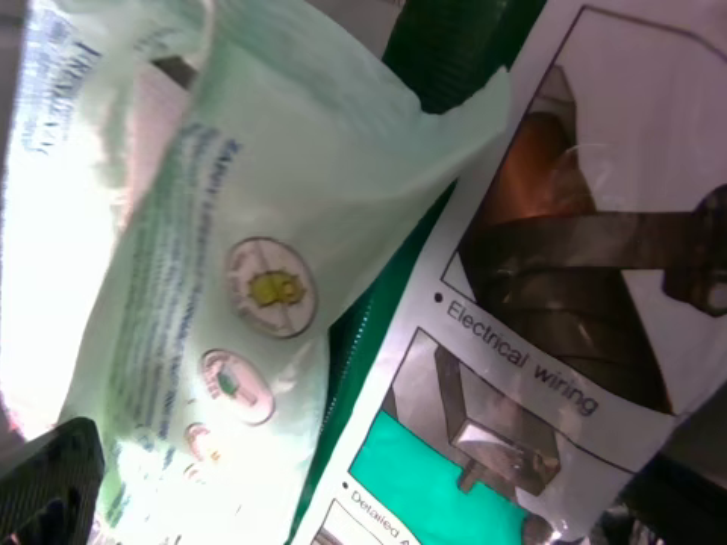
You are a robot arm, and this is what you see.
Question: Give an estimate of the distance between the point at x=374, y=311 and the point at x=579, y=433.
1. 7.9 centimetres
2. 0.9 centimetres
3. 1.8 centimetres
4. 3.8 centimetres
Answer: 4

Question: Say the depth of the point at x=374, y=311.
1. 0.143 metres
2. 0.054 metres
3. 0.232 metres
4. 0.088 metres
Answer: 4

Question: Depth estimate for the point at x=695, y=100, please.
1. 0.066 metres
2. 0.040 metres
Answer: 1

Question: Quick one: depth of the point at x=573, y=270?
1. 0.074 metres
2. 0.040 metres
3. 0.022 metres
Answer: 1

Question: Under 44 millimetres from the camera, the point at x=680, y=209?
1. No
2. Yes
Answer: 1

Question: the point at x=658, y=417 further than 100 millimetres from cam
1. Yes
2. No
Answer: 2

